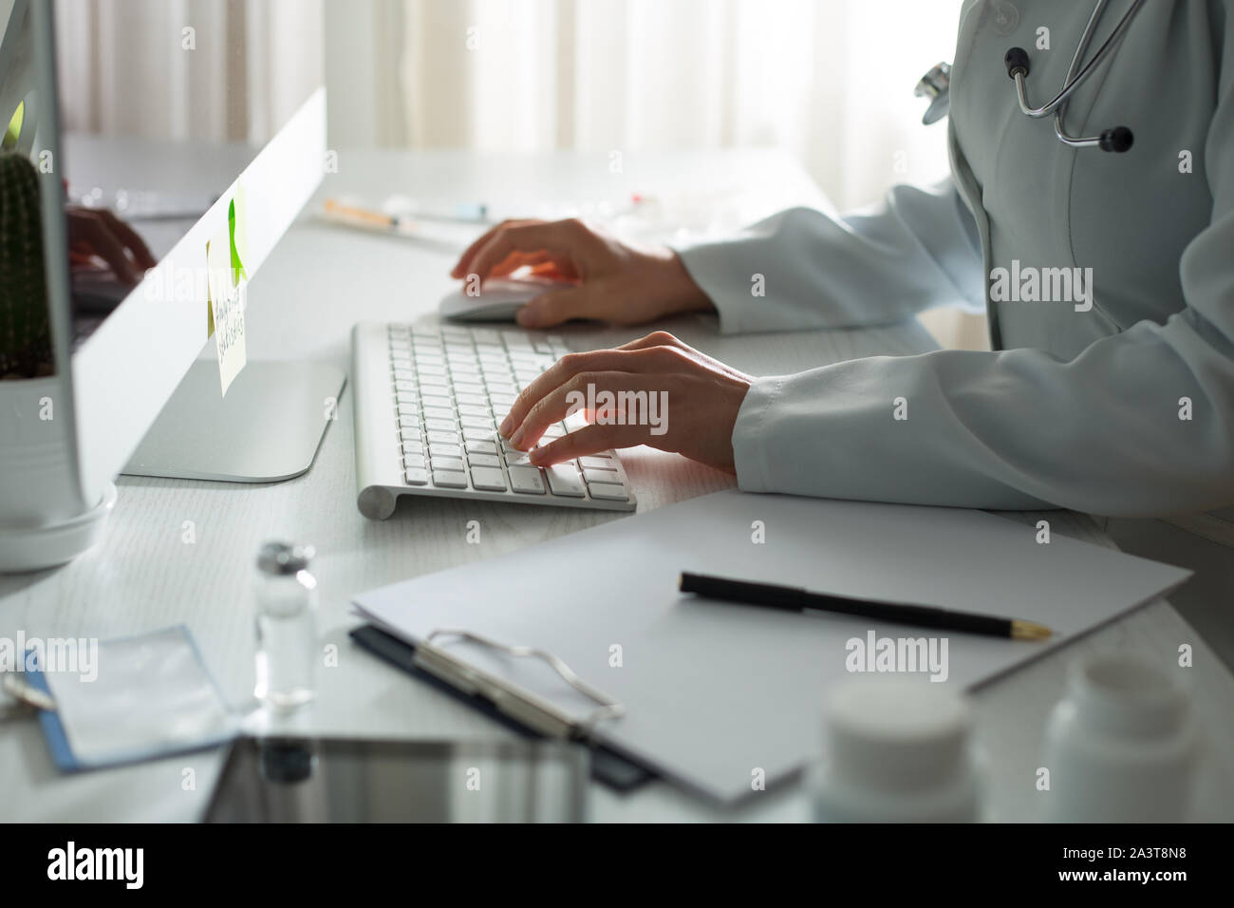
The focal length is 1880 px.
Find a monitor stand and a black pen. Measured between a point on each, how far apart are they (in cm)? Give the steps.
Monitor stand: at (242, 424), depth ≈ 93.7 cm
Black pen: at (858, 607), depth ≈ 74.7 cm
Gap across the image ≈ 29.3 cm
Depth gap = 93.7 − 74.7 = 19.0 cm
Total distance = √(gap across the image² + depth gap²) = √(29.3² + 19.0²) = 34.9 cm
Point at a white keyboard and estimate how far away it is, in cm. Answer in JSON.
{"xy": [460, 422], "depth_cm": 92.8}
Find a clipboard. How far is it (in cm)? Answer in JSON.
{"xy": [504, 703], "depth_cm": 68.9}
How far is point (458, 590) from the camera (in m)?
0.768
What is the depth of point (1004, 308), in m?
1.045
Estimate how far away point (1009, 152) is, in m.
0.973
